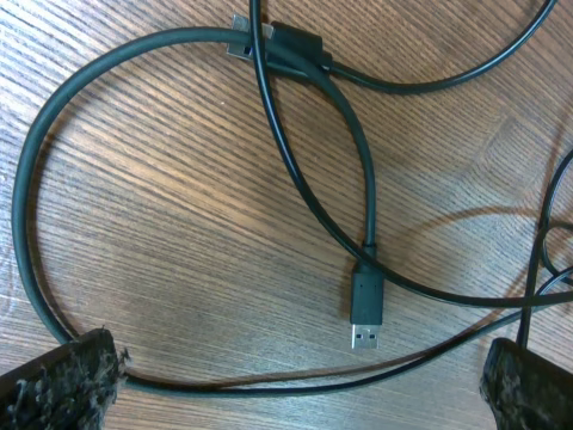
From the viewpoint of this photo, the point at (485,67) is 14.8 centimeters away.
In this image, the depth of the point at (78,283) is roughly 14.6 centimeters.
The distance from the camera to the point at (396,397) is 21.5 centimeters.
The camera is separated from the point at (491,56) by 15.0 centimeters.
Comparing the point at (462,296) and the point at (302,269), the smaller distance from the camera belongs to the point at (302,269).
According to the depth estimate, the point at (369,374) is 20.2 centimeters from the camera.
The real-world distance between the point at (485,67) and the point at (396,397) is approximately 17.6 centimeters.
